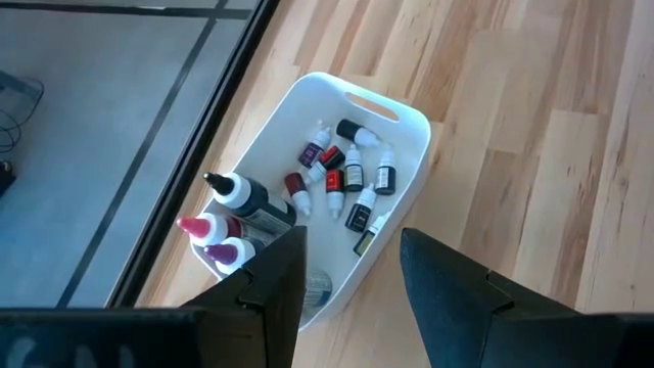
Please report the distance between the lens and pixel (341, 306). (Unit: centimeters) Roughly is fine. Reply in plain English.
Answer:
Around 29cm.
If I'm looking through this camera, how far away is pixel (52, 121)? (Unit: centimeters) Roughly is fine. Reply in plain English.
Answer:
Maybe 216cm.
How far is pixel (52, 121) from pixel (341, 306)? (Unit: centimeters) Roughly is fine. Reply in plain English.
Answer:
I get 268cm.
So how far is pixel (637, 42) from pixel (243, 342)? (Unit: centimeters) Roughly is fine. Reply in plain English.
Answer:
The distance is about 41cm.
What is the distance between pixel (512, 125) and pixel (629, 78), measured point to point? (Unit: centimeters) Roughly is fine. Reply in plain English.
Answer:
That's roughly 10cm.
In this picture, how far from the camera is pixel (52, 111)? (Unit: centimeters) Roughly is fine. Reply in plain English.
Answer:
Pixel (52, 111) sits about 221cm away.
